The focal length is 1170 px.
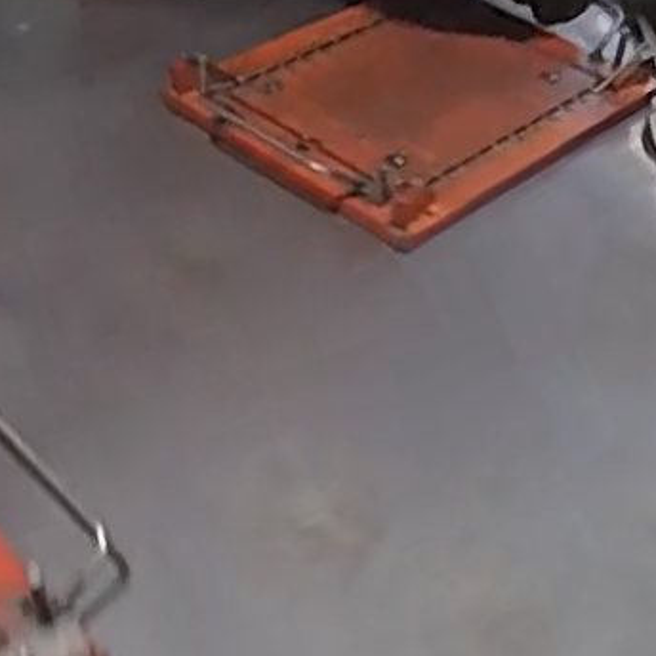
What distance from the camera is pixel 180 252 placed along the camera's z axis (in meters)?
0.75

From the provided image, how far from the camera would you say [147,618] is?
555 millimetres

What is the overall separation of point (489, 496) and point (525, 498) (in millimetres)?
19

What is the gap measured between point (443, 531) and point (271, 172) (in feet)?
1.02

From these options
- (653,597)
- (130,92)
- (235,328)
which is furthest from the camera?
(130,92)

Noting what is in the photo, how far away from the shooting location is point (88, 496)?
2.017 feet

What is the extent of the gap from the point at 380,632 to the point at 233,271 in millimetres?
279

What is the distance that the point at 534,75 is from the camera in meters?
0.91

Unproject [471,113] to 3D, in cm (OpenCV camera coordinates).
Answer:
(10.7, -15.9, 86.0)

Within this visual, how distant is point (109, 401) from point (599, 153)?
42.3 centimetres

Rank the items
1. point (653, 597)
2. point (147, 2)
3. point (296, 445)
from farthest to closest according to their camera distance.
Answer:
point (147, 2) → point (296, 445) → point (653, 597)

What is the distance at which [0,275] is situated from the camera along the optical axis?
0.72m

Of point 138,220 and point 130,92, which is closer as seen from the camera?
point 138,220

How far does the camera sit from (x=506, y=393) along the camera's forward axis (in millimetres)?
667

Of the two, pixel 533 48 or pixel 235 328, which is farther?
pixel 533 48

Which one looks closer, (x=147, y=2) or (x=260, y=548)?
(x=260, y=548)

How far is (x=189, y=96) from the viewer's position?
87.0 cm

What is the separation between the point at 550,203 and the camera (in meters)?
0.82

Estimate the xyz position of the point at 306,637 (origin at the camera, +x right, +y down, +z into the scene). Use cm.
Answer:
(-1.0, 14.7, 55.1)

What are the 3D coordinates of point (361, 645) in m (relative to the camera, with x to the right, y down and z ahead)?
(0.016, 0.149, 0.547)

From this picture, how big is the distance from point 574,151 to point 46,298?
0.40 m

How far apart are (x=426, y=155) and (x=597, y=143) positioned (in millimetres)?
150

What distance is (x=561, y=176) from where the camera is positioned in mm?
833
